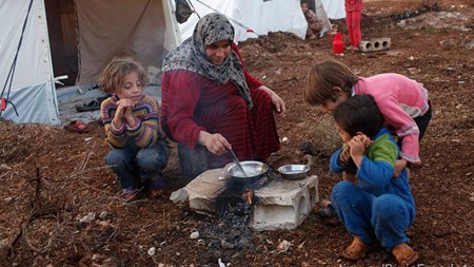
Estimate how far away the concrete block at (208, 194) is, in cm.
326.6
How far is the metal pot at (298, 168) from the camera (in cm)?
324.9
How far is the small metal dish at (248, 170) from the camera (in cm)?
340.4
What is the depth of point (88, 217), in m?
3.478
